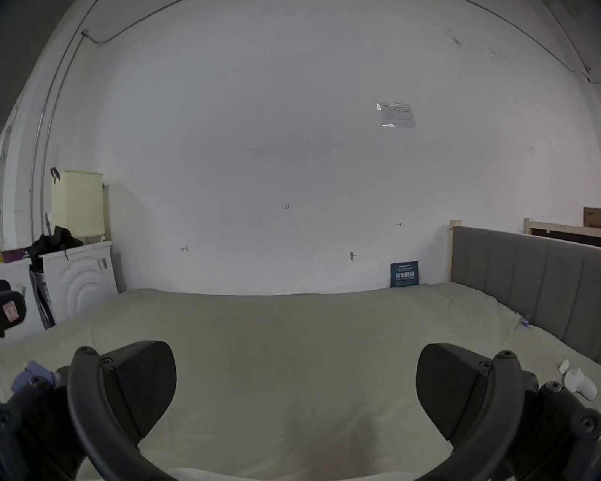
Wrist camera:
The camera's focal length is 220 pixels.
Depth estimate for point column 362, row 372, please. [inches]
The depth is 19.0 inches.
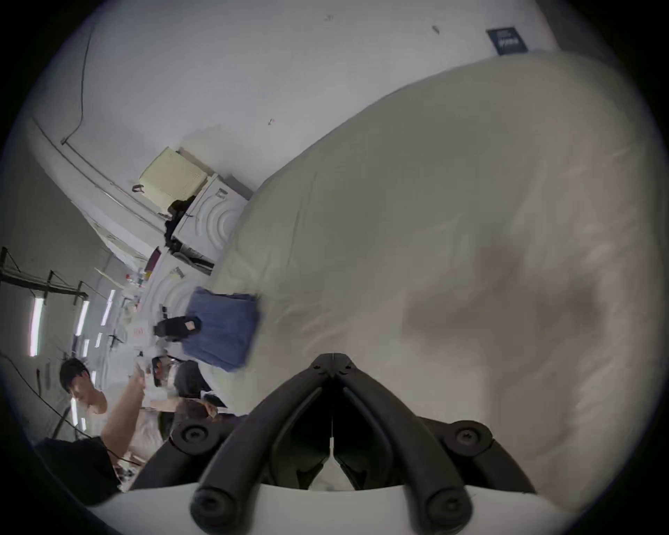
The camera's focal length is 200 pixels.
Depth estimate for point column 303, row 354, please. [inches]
The depth is 10.8 inches.
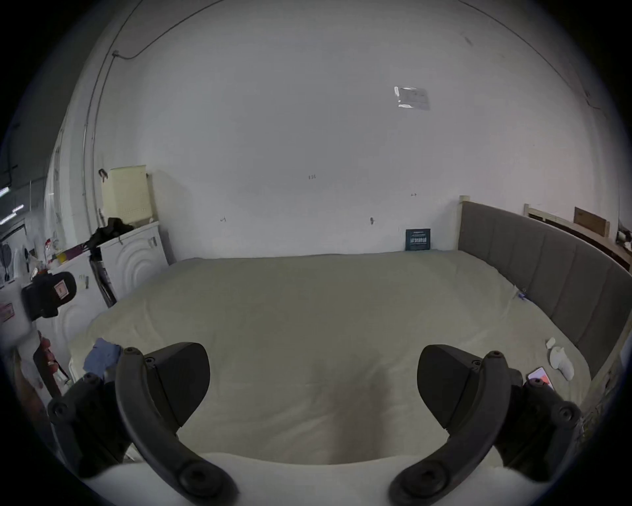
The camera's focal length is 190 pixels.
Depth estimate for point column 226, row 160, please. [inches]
The depth is 41.0 inches.
